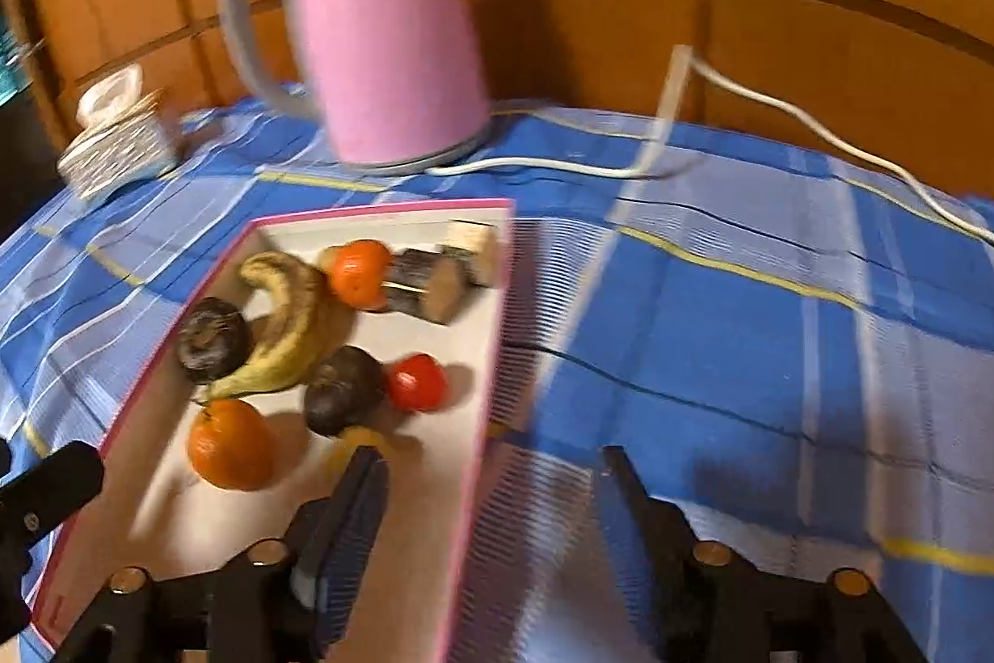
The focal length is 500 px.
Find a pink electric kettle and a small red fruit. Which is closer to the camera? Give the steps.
Pink electric kettle: pixel (379, 35), depth ~ 31.0 cm
Small red fruit: pixel (417, 382), depth ~ 20.9 cm
Compare the depths: 20.9 < 31.0
Answer: small red fruit
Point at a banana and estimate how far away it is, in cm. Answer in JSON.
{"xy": [290, 318], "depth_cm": 24.2}
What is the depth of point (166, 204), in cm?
45.7
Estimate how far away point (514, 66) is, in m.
0.479
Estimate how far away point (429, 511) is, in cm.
18.5
